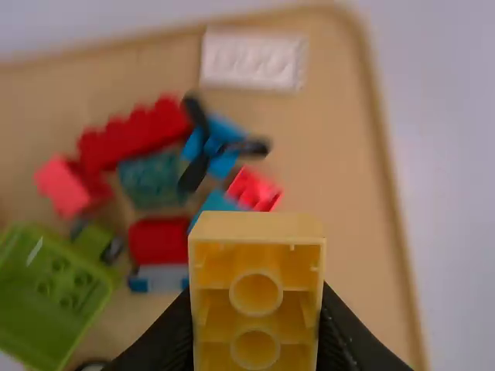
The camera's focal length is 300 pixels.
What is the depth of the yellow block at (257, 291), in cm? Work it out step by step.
Physical size ≈ 3.4 cm
Endpoints: (190, 291), (322, 291)
Apparent size = 322 - 190 = 132 px
Depth = focal length * physical size / apparent size = 300 * 3.4 / 132 = 7.7 cm
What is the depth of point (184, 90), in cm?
20.2
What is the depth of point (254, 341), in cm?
8.1
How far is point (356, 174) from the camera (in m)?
0.210
